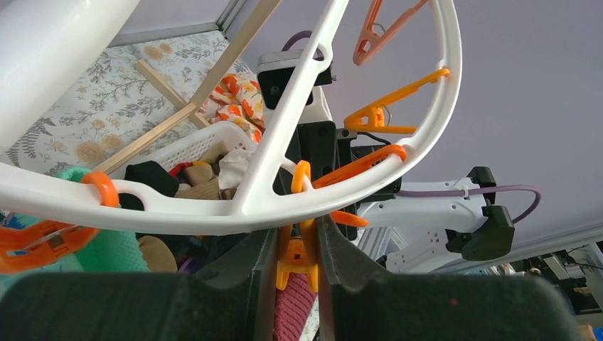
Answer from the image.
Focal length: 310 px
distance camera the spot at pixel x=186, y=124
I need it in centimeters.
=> 63.9 cm
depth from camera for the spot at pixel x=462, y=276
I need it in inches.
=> 1.3 in
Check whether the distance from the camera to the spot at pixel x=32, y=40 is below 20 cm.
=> Yes
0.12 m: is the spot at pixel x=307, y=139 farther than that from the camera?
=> Yes
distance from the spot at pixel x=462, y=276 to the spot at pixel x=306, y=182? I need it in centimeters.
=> 8.6 cm
